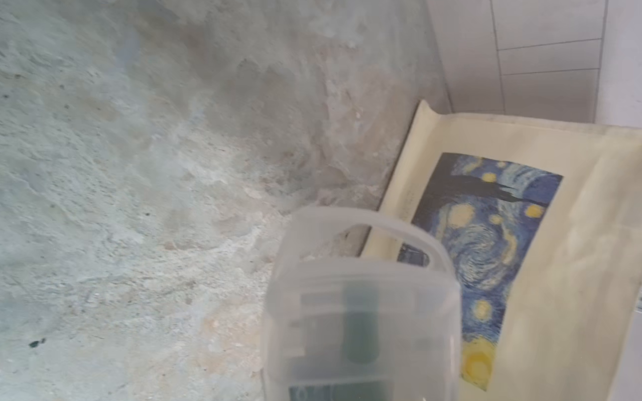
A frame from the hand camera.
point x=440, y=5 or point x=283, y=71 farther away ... Point x=440, y=5.
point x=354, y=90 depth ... 364 mm.
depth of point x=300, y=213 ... 322 mm.
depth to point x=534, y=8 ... 392 mm.
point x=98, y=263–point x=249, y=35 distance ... 183 mm.
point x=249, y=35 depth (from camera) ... 276 mm.
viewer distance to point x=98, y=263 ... 228 mm.
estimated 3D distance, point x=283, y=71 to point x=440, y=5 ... 277 mm.
